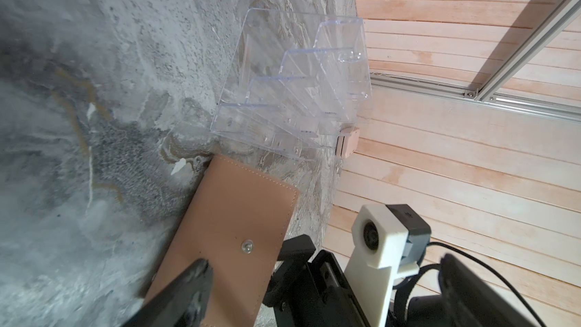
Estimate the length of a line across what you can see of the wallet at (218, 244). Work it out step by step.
Real span ~ 7.2 cm
Endpoints: (179, 226), (272, 269)
Span in pixels = sqrt((272 - 179)**2 + (269 - 226)**2) = 102 px
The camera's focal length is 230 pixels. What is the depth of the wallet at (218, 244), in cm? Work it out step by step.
Distance from the camera = focal length * real span / span in pixels = 230 * 7.2 / 102 = 16.2 cm
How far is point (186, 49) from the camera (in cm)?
14.9
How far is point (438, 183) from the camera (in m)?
0.749
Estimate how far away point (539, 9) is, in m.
0.447
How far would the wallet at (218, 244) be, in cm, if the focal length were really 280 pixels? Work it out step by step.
Distance from the camera = focal length * real span / span in pixels = 280 * 7.2 / 102 = 19.8 cm
